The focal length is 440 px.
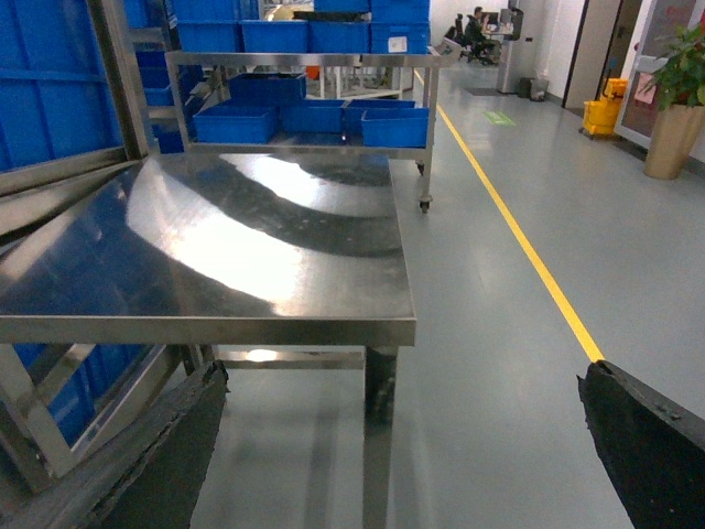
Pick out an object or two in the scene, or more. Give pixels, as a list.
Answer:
- green floor marking (500, 118)

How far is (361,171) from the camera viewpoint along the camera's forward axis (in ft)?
2.996

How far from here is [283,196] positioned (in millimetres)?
793

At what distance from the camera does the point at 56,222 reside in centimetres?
69.1

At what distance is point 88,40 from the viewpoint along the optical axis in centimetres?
88.3

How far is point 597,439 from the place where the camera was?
0.309 feet

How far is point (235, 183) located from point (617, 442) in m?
0.844

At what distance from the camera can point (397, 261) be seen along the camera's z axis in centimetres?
57.6

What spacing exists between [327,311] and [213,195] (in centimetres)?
43.2

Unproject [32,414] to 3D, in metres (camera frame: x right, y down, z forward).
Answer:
(-0.453, 0.195, 0.607)

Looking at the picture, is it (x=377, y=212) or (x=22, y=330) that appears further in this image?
(x=377, y=212)

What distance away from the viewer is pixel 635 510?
0.084m

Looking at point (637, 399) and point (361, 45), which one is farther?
point (361, 45)

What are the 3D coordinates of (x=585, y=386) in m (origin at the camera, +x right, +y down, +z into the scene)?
(0.050, 0.025, 0.099)

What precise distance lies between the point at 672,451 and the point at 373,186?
78.6cm

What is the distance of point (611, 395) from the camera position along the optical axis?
0.293 ft

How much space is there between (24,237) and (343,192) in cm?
50.0

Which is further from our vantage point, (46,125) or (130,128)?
(130,128)
